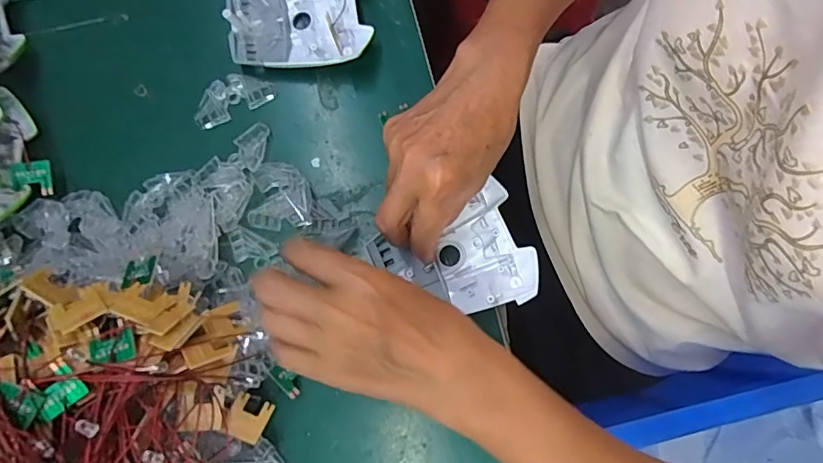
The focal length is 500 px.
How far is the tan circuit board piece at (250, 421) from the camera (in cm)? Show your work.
Opposite edges: (267, 400), (247, 443)
Real size ≈ 3.1 cm
Size in pixels = sqrt((267 - 247)^2 + (443 - 400)^2) = 47 px
Depth = focal length * real size / size in pixels = 500 * 3.1 / 47 = 33.0 cm
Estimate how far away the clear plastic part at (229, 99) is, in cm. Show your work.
Opposite edges: (194, 120), (271, 84)
Real size ≈ 6.7 cm
Size in pixels = sqrt((271 - 194)^2 + (120 - 84)^2) = 85 px
Depth = focal length * real size / size in pixels = 500 * 6.7 / 85 = 39.4 cm
